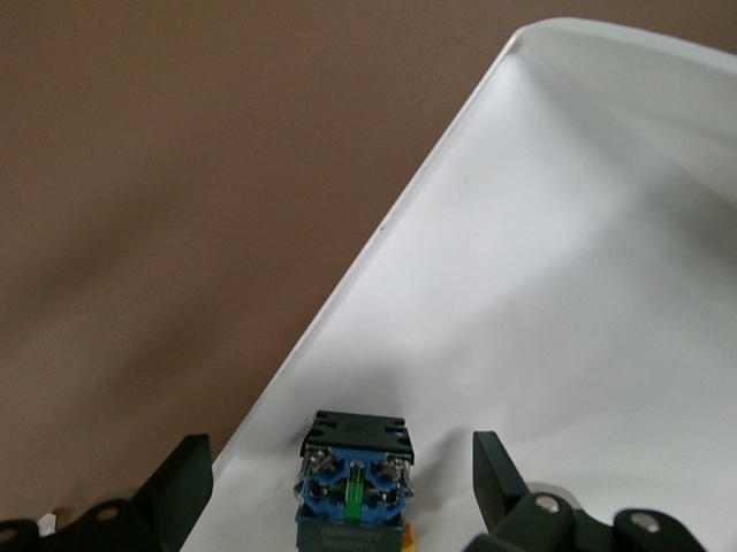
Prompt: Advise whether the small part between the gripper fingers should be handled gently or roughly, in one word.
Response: Gently

Prompt: Would the point at [679, 117] be more than 20cm from the camera in this shot?
Response: No

Prompt: how far away is the point at [354, 483] from the camera in this shot
Response: Around 14.4cm

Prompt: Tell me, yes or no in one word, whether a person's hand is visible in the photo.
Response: No

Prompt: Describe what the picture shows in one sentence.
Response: A small black and blue electrical-looking part with a green strip sits in a white bin between two black gripper fingers, with a plain brown surface beside the bin.

Prompt: Camera-to-point at [476, 235] range?
Response: Around 17.6cm

